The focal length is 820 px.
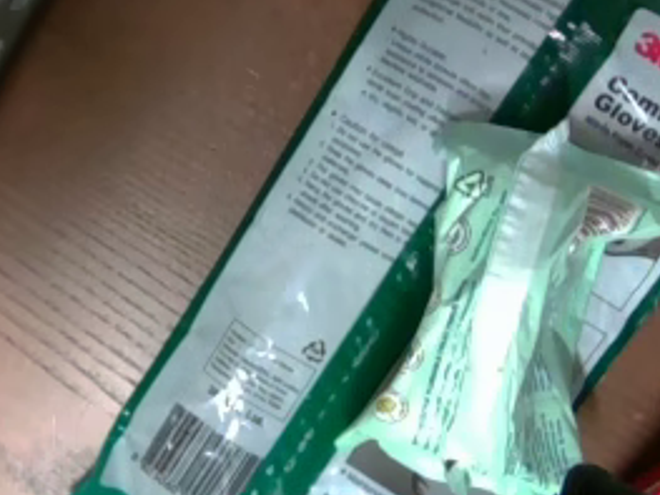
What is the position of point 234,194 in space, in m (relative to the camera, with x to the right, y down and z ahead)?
(-0.035, -0.019, 0.295)

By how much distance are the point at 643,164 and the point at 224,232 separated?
0.142 m

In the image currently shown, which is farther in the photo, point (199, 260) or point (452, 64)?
point (199, 260)

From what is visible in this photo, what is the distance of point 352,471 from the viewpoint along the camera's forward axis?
29.4cm

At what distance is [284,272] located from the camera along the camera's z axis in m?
0.285

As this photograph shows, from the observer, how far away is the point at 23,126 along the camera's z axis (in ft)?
0.955

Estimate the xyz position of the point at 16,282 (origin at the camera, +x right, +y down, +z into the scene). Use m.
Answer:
(-0.120, 0.014, 0.299)

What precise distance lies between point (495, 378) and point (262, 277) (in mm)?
85

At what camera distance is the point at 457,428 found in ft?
0.846

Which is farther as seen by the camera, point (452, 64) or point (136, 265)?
point (136, 265)

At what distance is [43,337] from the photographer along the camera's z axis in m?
0.302

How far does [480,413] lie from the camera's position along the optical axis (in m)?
0.254

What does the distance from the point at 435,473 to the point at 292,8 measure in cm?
16.5

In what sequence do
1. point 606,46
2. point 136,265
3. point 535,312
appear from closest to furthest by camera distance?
point 535,312, point 606,46, point 136,265

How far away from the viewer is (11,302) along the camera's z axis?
0.985 ft

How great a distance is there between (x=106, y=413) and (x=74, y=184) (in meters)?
0.088

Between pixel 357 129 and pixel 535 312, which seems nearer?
pixel 535 312

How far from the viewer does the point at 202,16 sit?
287 millimetres

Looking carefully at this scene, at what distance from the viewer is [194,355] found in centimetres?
29.2

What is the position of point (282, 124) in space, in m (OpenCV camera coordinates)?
(-0.018, -0.044, 0.292)

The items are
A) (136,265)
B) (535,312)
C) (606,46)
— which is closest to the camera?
(535,312)

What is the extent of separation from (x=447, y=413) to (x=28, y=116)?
0.591 feet

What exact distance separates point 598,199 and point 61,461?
21.4 cm
